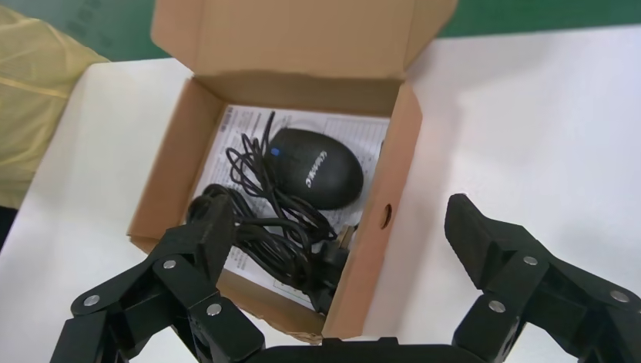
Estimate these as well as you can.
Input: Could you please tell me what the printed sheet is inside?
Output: An open cardboard box
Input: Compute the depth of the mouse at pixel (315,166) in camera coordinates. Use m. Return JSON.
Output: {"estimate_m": 0.257}
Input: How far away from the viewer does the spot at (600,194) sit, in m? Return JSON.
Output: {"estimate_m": 0.198}
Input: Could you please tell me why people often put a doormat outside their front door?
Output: It lets people wipe dirt off their shoes before they come inside.
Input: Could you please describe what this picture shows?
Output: An open cardboard box on a white table holds a black mouse-like device, black cables and a printed sheet, with black gripper jaws in the foreground.
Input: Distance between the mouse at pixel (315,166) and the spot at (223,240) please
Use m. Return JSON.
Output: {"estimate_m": 0.133}
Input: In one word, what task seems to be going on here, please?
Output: Unpacking
